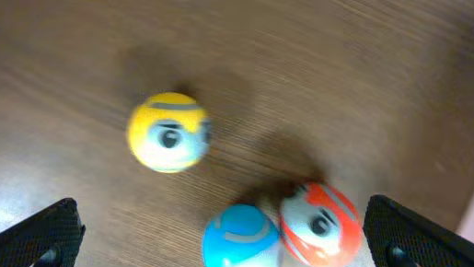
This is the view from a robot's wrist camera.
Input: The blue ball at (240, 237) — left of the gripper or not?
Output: No
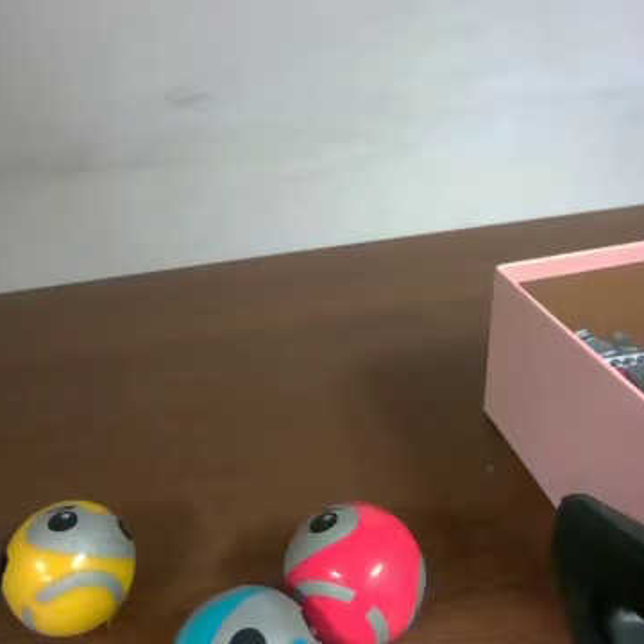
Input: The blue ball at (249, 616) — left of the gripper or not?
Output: Yes
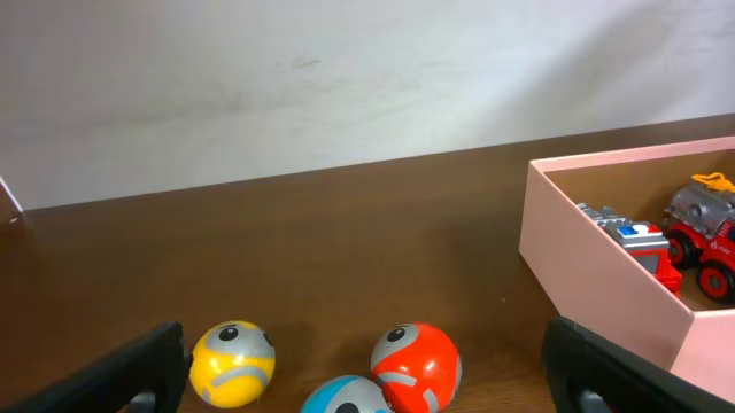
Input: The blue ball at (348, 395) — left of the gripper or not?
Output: Yes
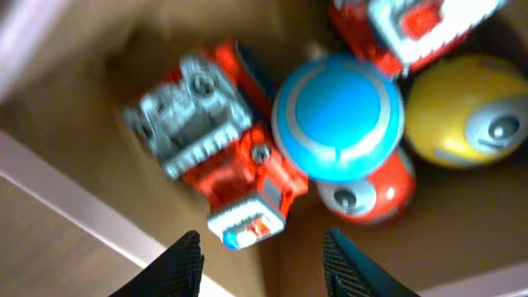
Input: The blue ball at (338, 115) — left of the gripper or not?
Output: No
